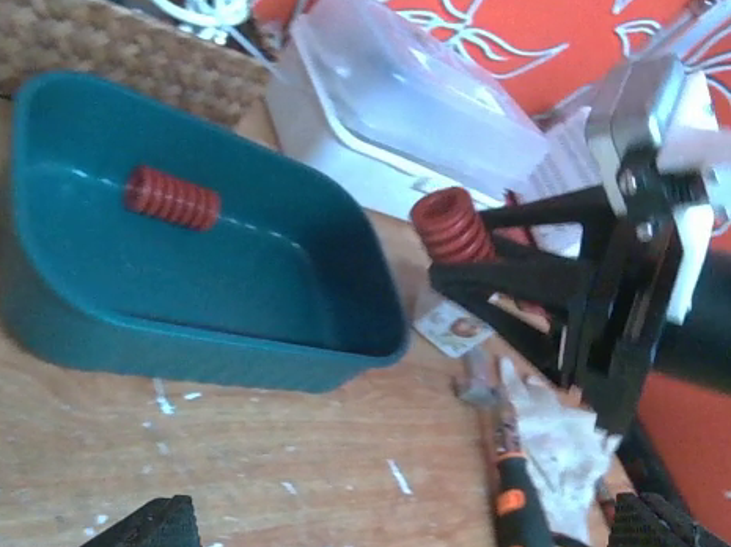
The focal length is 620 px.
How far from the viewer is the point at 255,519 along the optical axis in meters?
0.324

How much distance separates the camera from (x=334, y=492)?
371 millimetres

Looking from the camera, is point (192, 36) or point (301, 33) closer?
point (192, 36)

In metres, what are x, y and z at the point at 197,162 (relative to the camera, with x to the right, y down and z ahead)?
(-0.109, -0.071, 0.408)

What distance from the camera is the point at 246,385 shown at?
364 millimetres

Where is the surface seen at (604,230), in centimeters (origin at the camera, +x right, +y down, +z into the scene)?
(10.1, -1.8, 25.5)

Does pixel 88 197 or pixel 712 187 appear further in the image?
pixel 88 197

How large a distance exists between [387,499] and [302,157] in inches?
11.64

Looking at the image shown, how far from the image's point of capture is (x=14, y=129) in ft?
0.943

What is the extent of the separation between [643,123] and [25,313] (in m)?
0.262

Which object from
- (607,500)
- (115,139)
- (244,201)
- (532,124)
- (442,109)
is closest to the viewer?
(115,139)

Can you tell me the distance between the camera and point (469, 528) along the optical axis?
0.433 meters

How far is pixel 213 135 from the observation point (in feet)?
1.305

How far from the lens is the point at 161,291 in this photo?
372 mm

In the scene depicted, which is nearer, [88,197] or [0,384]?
[0,384]

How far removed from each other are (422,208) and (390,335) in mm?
155

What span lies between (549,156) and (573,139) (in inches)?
1.41

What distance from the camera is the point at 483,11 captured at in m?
0.696

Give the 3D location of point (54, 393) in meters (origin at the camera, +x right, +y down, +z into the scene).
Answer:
(-0.148, 0.057, 0.295)

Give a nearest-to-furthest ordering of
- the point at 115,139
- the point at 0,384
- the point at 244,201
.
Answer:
the point at 0,384, the point at 115,139, the point at 244,201

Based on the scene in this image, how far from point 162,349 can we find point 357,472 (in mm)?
165

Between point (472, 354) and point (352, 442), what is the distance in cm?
20.2

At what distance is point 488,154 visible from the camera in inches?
23.94
